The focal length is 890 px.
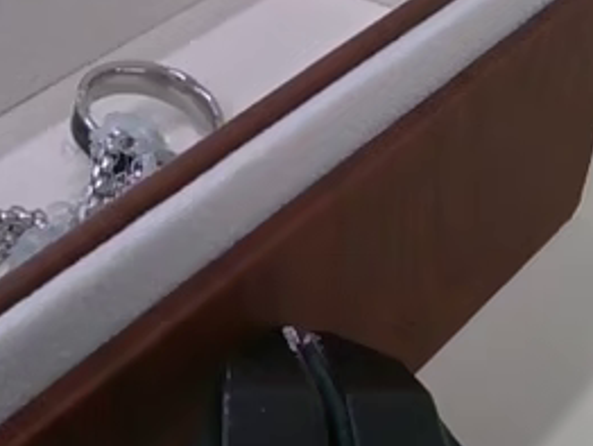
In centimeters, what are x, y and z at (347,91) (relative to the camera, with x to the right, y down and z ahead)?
(0.5, -1.4, 9.7)

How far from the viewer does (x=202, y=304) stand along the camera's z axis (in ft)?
0.29

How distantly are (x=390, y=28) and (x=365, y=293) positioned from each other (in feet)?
0.11

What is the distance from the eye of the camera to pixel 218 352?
92mm

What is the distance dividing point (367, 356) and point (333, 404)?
1.2 cm

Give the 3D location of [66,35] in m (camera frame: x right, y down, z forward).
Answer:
(-0.040, -0.032, 0.154)

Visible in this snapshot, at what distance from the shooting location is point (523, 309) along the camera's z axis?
0.15 m

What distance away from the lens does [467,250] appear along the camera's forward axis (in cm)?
13.7

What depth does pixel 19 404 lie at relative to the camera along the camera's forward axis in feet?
0.26

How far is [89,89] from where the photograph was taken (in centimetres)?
14.8

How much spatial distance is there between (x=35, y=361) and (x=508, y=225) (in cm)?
8.9

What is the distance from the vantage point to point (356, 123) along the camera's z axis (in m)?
0.10

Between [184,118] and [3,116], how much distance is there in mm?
34

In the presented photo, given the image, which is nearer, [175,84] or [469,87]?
[469,87]

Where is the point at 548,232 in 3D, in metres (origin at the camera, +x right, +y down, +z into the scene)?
(0.045, 0.002, 0.162)

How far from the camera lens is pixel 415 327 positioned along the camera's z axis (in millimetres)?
134

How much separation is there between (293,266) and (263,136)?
0.049 feet

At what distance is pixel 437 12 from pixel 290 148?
31mm

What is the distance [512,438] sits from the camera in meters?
0.13
